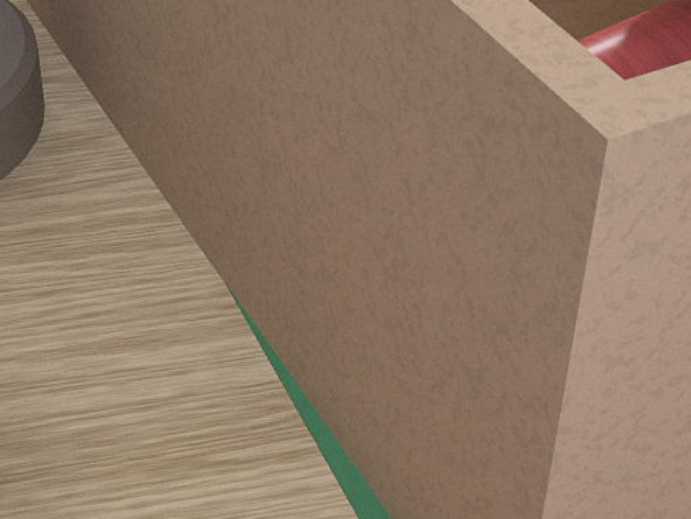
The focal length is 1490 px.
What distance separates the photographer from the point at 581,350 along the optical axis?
29.9cm

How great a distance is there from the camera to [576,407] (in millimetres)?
311

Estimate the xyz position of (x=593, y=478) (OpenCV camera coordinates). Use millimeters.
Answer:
(55, 48, 332)

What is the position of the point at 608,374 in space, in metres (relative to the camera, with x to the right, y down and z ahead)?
(0.054, 0.024, 0.309)

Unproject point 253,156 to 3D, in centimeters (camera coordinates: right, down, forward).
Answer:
(-2.7, -3.0, 42.7)

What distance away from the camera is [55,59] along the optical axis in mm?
584

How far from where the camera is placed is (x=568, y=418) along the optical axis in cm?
31.2

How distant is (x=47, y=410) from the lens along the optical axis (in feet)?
1.45

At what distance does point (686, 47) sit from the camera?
1.569 feet

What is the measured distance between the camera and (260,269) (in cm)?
45.1

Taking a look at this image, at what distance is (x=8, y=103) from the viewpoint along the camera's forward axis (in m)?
0.51

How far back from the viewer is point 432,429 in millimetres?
371
